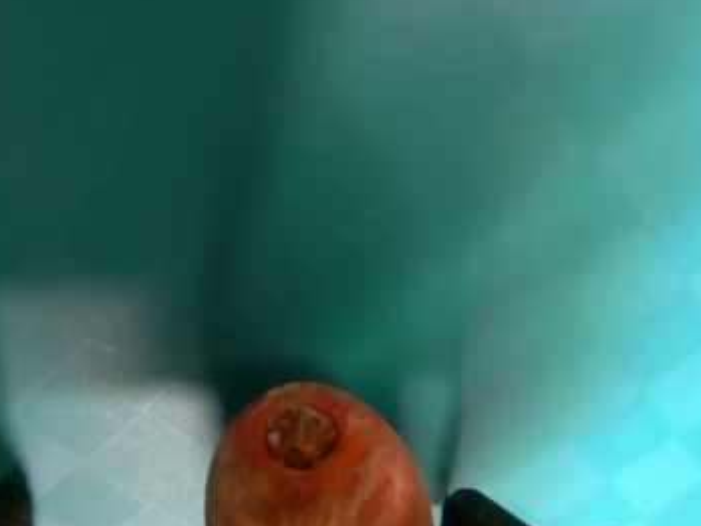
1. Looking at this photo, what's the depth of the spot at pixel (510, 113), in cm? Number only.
7.8
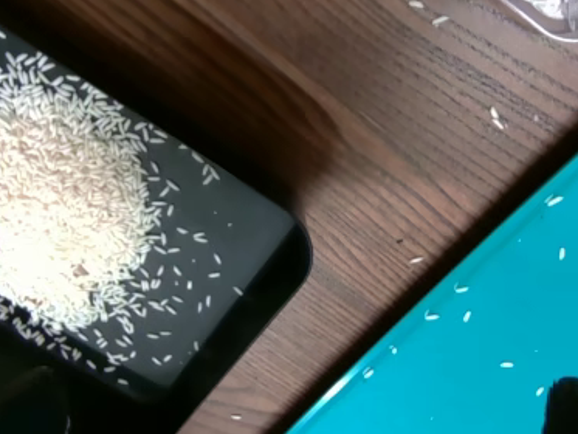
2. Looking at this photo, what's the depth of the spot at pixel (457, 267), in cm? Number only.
23.3
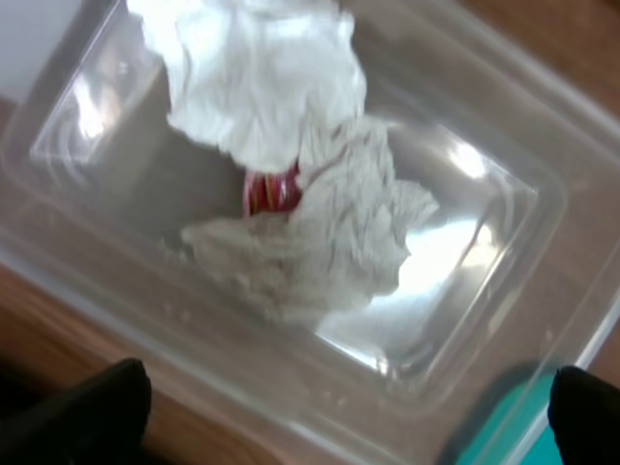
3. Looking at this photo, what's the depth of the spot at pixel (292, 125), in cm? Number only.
23.1
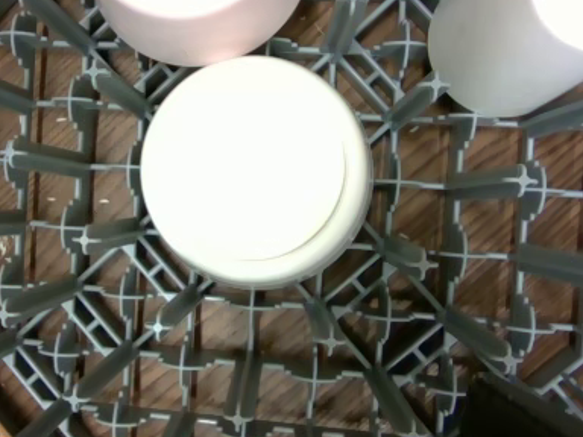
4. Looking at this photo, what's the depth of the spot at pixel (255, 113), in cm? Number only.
20.9
